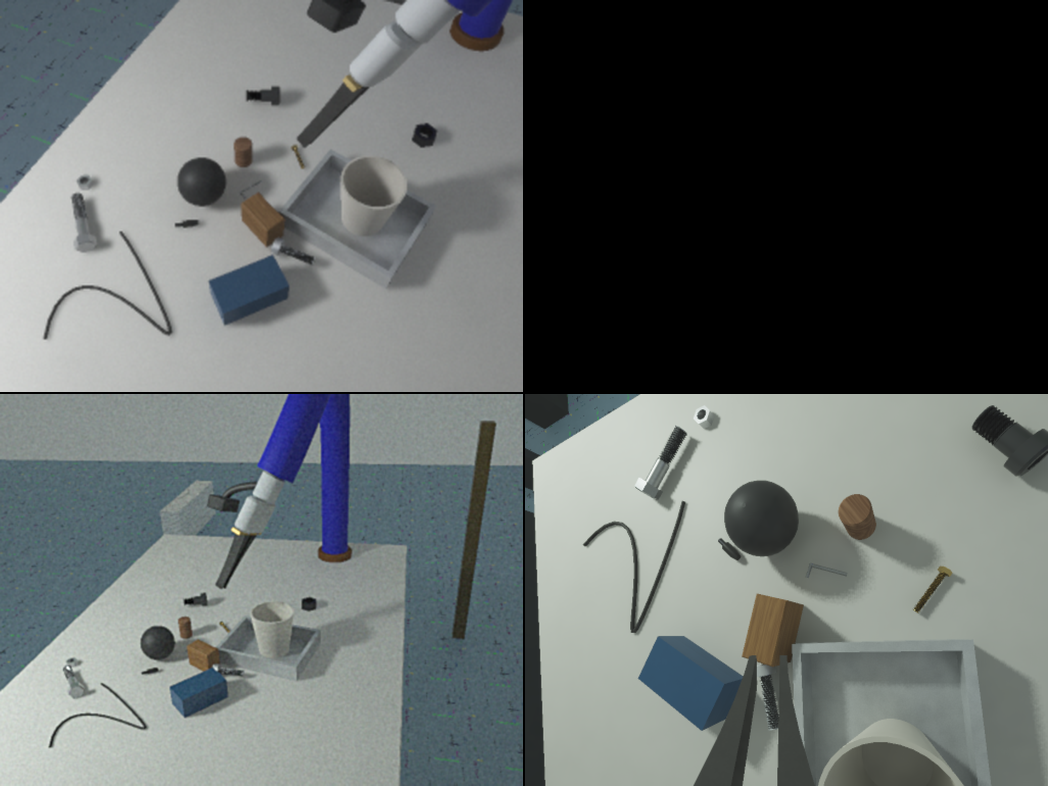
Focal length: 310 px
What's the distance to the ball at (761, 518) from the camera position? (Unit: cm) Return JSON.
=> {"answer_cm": 24.3}
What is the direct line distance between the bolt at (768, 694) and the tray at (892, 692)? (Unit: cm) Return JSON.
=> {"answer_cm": 10.5}
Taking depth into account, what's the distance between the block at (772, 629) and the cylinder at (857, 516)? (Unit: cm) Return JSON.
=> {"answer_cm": 11.1}
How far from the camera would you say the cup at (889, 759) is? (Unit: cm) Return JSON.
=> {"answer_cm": 23.8}
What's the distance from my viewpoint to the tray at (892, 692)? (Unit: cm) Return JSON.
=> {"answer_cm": 24.7}
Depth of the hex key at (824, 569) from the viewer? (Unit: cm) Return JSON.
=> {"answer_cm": 28.0}
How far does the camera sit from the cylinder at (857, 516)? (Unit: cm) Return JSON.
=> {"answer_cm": 23.7}
